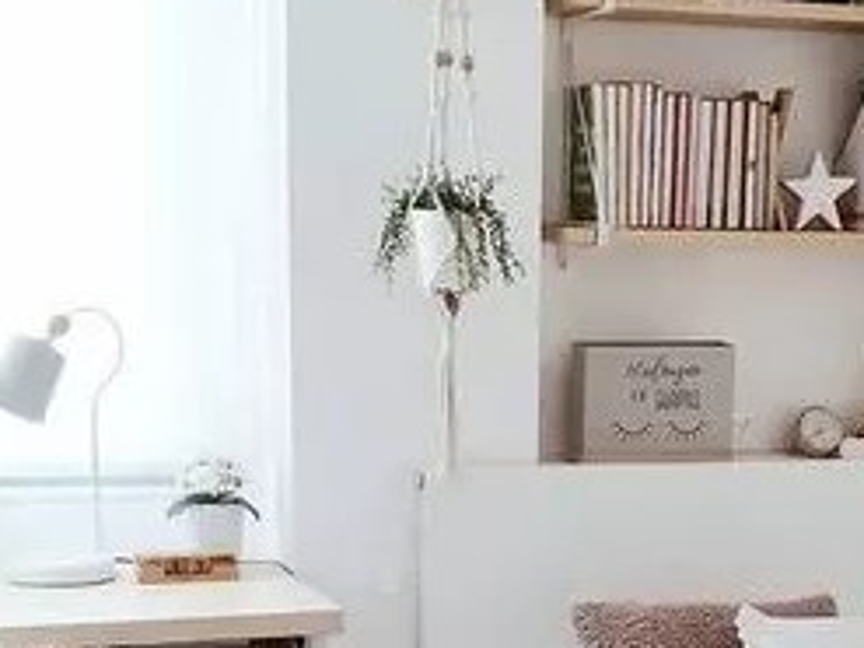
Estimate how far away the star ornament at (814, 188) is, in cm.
406.6
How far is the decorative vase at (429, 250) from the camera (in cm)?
366.8
